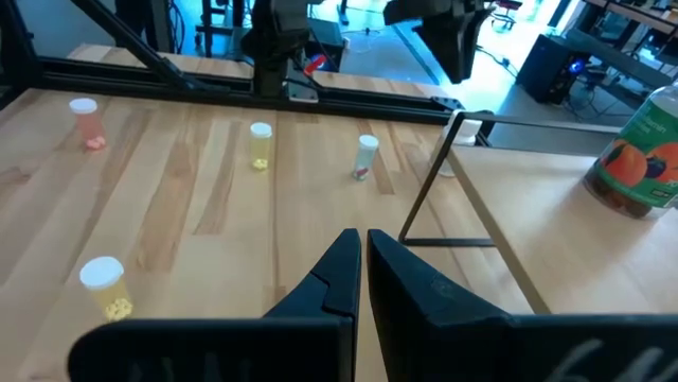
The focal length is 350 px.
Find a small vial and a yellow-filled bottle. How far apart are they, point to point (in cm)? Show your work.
Small vial: at (364, 156), depth ~ 46.3 cm
Yellow-filled bottle: at (260, 148), depth ~ 44.9 cm
Offset across the image ~ 13.8 cm
Depth offset = 46.3 - 44.9 = 1.4 cm
Distance = sqrt(offset across the image**2 + depth offset**2) = sqrt(13.8**2 + 1.4**2) = 13.9 cm
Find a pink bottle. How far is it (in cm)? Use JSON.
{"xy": [87, 120], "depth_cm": 41.8}
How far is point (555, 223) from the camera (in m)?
0.256
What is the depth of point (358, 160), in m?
0.472
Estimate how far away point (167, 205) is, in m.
0.393
